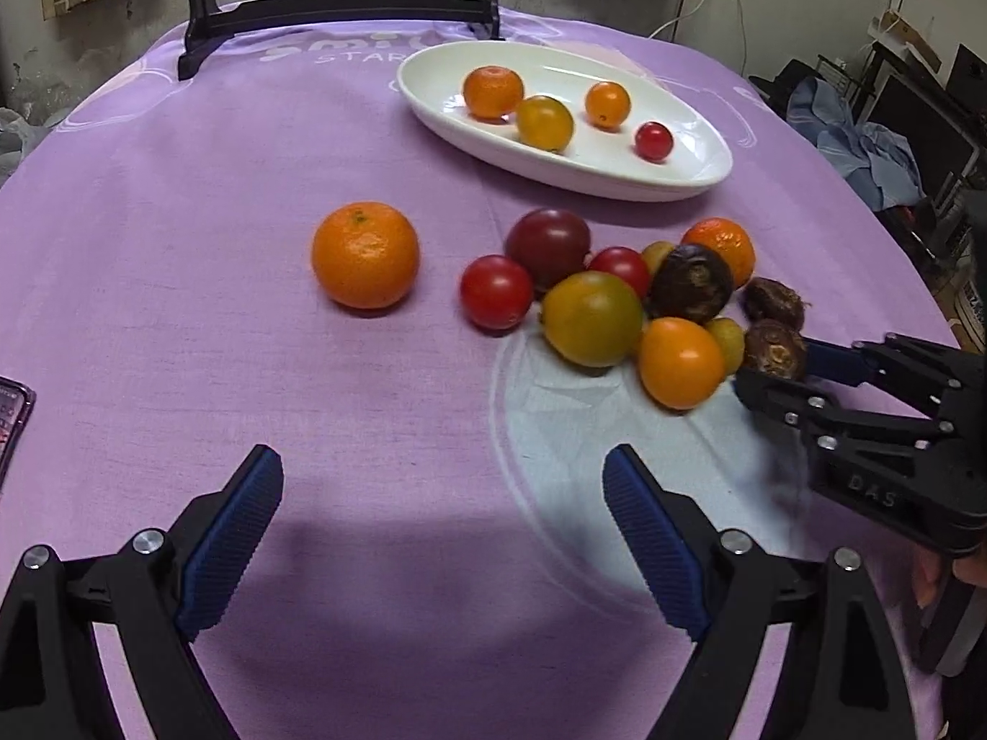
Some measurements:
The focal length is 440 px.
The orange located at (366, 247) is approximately 1.7 inches in width.
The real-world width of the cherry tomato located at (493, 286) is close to 1.2 inches.
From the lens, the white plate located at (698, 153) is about 11.3 inches away.
